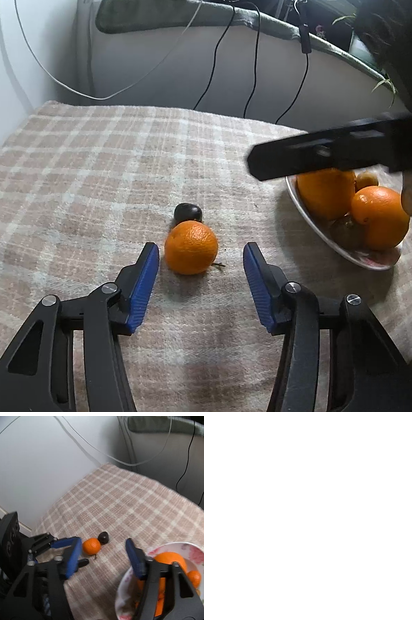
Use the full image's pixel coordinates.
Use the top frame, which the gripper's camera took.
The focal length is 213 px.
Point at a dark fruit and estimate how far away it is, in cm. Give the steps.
Position in the image: (187, 213)
Endpoints: (173, 215), (201, 210)
Size in the image = √((201 - 173)² + (215 - 210)²) = 28 px
Real size ≈ 2.3 cm
Distance from the camera = focal length · real size / size in the image = 213 · 2.3 / 28 = 17.5 cm
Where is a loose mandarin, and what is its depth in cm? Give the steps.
Position in the image: (191, 247)
Endpoints: (164, 247), (219, 247)
Size in the image = 219 - 164 = 55 px
Real size ≈ 3.6 cm
Distance from the camera = focal length · real size / size in the image = 213 · 3.6 / 55 = 13.9 cm
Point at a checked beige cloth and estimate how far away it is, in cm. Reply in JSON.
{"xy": [74, 177], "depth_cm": 18.3}
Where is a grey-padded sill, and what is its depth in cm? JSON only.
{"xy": [171, 17], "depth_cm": 30.7}
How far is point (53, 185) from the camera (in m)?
0.171
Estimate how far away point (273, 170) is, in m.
0.096
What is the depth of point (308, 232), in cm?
18.7
